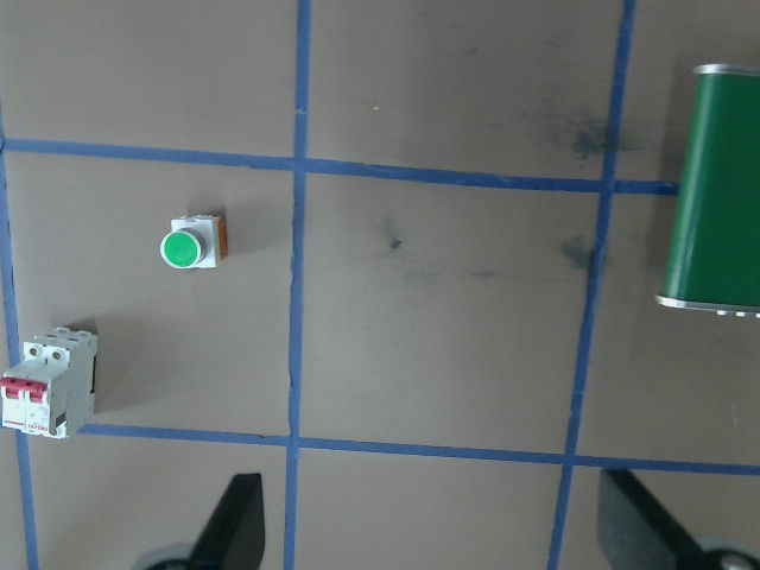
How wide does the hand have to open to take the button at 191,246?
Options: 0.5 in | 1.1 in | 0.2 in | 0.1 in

1.1 in

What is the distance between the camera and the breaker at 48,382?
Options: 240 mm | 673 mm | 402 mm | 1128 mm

402 mm

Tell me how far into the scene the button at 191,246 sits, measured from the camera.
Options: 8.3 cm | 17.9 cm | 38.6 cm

38.6 cm

